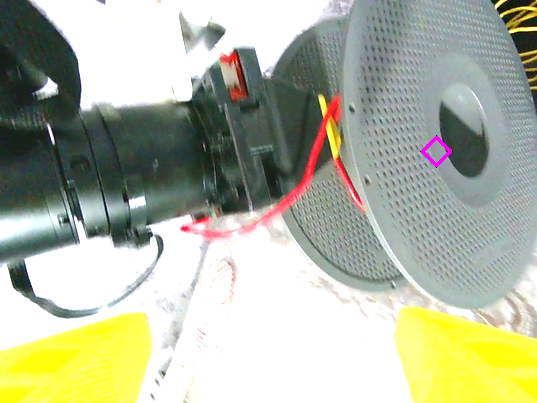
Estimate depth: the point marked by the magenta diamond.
about 161 millimetres
